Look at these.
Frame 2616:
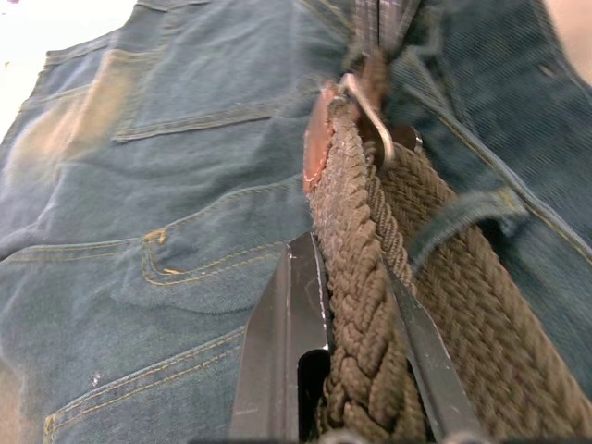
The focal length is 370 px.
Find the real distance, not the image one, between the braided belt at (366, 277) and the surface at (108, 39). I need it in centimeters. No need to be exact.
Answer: Best guess: 42 centimeters.
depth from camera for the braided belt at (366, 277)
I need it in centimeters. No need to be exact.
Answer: It's roughly 6 centimeters from the lens.
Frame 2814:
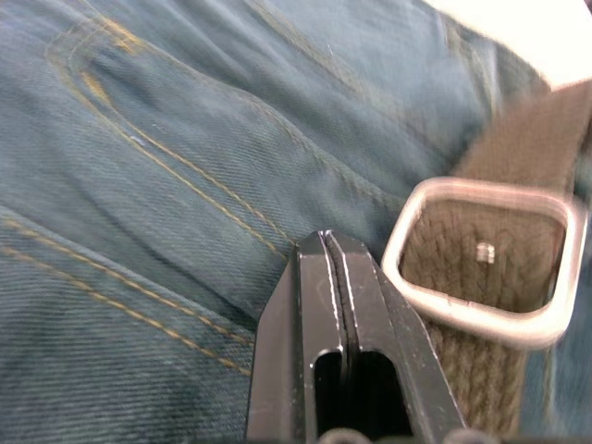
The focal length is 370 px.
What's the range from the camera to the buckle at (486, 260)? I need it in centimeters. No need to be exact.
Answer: Close to 9 centimeters.
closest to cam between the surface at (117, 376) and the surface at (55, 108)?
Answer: It looks like the surface at (117, 376) is nearer.
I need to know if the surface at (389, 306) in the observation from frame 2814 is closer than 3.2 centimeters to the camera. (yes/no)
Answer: No.
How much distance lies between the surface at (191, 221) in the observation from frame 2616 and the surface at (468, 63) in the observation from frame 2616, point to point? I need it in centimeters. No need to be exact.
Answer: Somewhere around 15 centimeters.
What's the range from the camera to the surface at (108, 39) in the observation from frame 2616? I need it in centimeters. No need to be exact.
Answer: 37 centimeters, roughly.
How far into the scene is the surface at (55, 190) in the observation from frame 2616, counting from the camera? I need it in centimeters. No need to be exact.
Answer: It's roughly 27 centimeters from the lens.
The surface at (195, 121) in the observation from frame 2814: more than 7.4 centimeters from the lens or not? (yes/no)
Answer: Yes.
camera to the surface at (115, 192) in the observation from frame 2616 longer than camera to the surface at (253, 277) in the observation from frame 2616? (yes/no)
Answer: Yes.
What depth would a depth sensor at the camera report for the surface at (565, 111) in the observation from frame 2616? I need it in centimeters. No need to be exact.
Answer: Looks like 13 centimeters.
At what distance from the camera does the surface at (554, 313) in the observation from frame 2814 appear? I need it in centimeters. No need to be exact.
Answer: It's roughly 8 centimeters from the lens.
